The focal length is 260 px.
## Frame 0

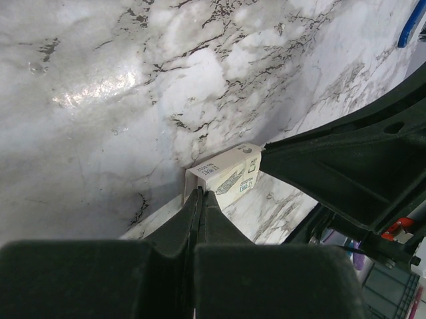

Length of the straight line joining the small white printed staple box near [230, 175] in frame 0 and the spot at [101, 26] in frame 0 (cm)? 10.0 centimetres
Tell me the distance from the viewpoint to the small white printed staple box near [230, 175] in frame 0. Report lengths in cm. 15.7 centimetres
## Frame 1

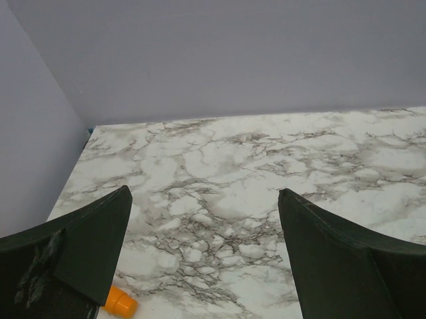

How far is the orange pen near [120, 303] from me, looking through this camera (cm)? 35.4 centimetres
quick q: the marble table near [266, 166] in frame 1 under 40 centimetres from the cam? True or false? false
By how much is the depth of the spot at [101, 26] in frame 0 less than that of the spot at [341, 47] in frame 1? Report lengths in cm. 42.6 centimetres
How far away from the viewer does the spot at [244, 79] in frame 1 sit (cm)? 57.6 centimetres
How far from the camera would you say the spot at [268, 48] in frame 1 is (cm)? 52.4 centimetres
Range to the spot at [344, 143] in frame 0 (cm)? 14.8 centimetres
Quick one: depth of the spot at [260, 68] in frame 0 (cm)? 16.3 centimetres
